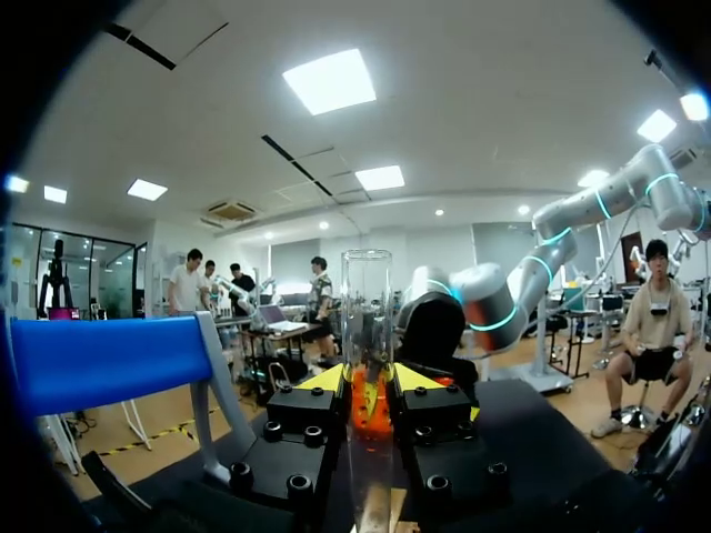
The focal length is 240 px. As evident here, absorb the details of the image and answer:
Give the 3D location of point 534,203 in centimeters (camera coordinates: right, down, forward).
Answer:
(323.7, -143.5, 355.6)

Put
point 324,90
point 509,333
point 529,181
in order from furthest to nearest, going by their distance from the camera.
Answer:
point 529,181 → point 324,90 → point 509,333

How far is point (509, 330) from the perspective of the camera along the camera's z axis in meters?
0.378

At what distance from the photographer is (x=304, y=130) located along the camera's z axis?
1930mm

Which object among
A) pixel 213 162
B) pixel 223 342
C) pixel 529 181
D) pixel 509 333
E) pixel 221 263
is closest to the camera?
pixel 509 333

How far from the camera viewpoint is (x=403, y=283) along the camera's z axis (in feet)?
17.243

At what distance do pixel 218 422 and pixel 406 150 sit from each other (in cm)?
334.9

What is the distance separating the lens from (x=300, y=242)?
586.0 centimetres

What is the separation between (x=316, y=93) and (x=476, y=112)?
58.09 inches

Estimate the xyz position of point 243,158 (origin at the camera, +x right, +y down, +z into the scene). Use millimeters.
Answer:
(-1412, -1373, 2184)

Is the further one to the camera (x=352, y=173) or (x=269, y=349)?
(x=352, y=173)

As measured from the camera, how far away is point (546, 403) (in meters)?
0.377

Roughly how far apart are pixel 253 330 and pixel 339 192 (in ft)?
8.198

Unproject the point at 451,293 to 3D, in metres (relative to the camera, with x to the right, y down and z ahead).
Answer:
(0.156, 0.029, 0.417)

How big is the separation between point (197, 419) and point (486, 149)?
3188 millimetres

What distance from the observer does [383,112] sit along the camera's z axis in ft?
5.843

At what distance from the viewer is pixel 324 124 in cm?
189.1

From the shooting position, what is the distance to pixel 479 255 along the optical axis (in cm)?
494.0

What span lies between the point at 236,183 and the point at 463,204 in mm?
3751

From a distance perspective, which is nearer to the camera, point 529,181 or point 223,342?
point 529,181

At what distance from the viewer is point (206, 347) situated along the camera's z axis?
0.201 metres

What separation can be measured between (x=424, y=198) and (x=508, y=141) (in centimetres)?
178.0

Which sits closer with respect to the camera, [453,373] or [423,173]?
[453,373]
